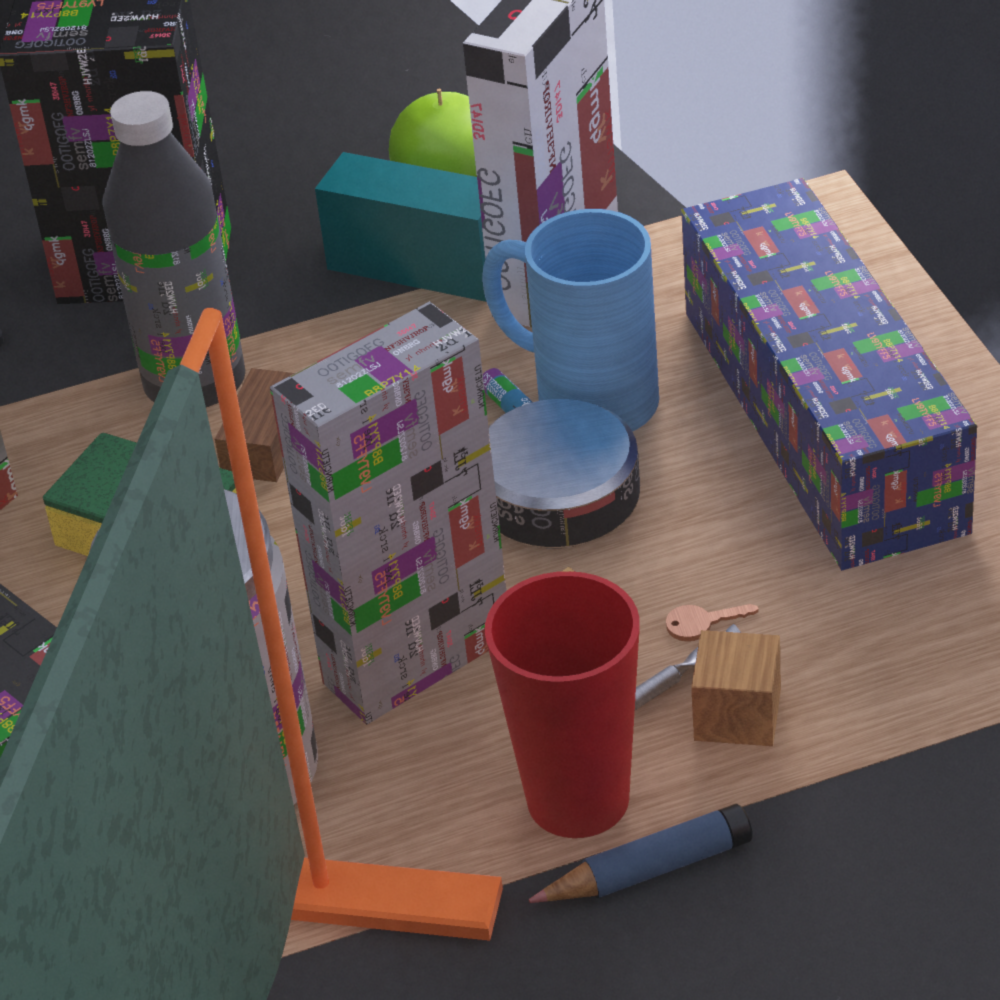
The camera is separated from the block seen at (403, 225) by 155 cm.
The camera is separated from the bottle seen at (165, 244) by 144 cm.
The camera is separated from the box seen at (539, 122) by 145 cm.
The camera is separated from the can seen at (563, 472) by 140 cm.
